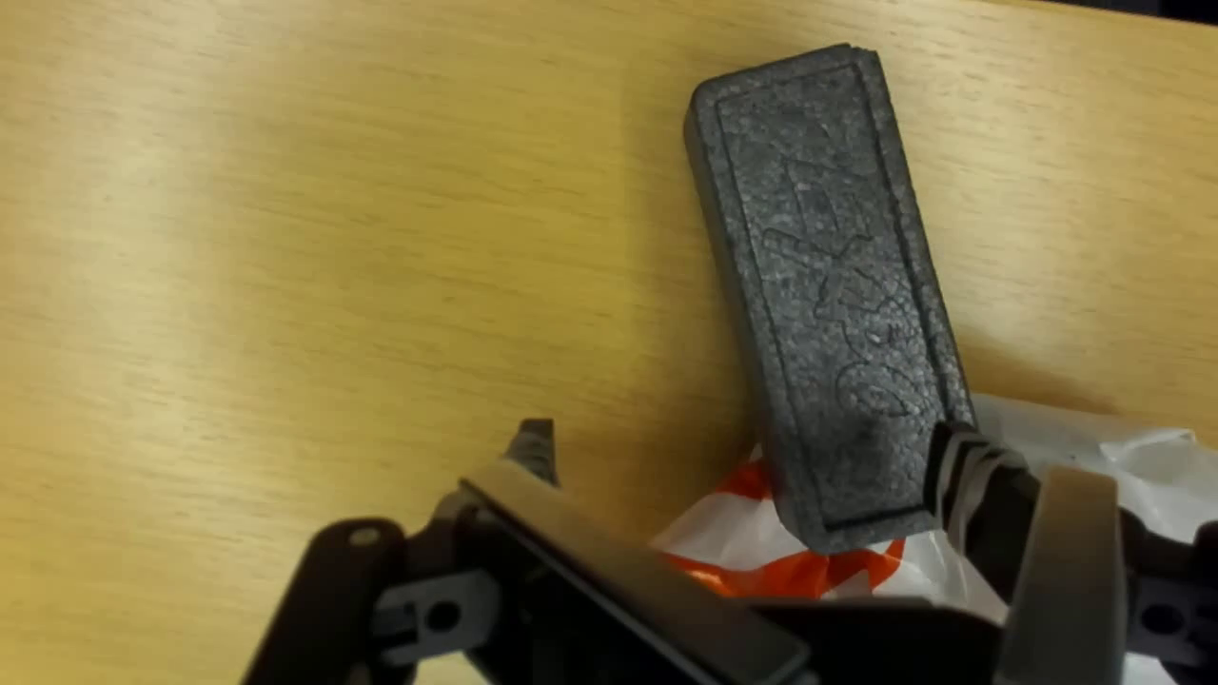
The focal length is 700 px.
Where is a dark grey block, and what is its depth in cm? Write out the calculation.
Position in the image: (829, 277)
Endpoints: (775, 62), (895, 538)
Size in the image = sqrt((895 - 775)^2 + (538 - 62)^2) = 491 px
Actual size: about 12.2 cm
Distance = focal length * actual size / size in the image = 700 * 12.2 / 491 = 17.4 cm
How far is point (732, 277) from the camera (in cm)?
17.5
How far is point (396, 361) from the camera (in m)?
0.228
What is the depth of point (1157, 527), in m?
0.173
